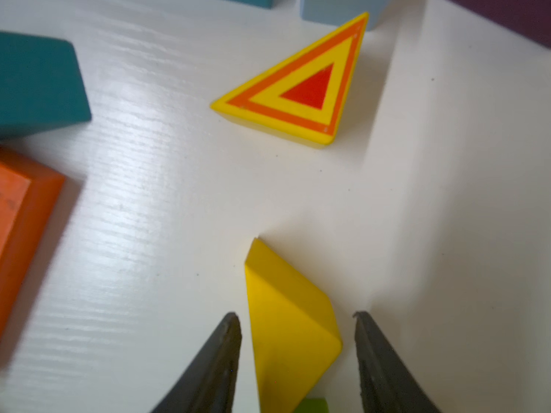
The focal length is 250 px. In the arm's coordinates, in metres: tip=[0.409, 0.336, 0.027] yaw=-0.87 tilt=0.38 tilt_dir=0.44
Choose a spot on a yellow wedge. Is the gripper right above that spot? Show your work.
Yellow wedge: at (279, 288)
Where the gripper would land: (295, 328)
Offset right in the picture ≈ -0.007 m
Offset up in the picture ≈ 0.020 m
Picture right, in the arm's axes = (cos(yaw), sin(yaw)) = (cos(-0.87), sin(-0.87)) = (0.645, -0.764)
Picture up, in the arm's axes = (-sin(yaw), cos(yaw)) = (0.764, 0.645)
Move = offset right · picture right + offset up · picture up = -0.007 · (0.645, -0.764) + 0.020 · (0.764, 0.645) = (0.011, 0.018) m
Target = tip + move = (0.409, 0.336) + (0.011, 0.018) = (0.420, 0.354) m
Length of the move = √(0.011² + 0.018²) = 0.021 m
Lined up (within 0.02 m)? 0.021 ≥ 0.02, so no
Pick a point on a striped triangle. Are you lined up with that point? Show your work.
Striped triangle: at (302, 96)
Where the gripper would land: (295, 328)
Offset right in the picture ≈ 0.000 m
Offset up in the picture ≈ 0.078 m
Picture right, in the arm's axes = (cos(yaw), sin(yaw)) = (cos(-0.87), sin(-0.87)) = (0.645, -0.764)
Picture up, in the arm's axes = (-sin(yaw), cos(yaw)) = (0.764, 0.645)
Move = offset right · picture right + offset up · picture up = 0.000 · (0.645, -0.764) + 0.078 · (0.764, 0.645) = (0.060, 0.050) m
Target = tip + move = (0.409, 0.336) + (0.060, 0.050) = (0.469, 0.386) m
Length of the move = √(0.060² + 0.050²) = 0.078 m
Lined up (within 0.02 m)? 0.078 ≥ 0.02, so no
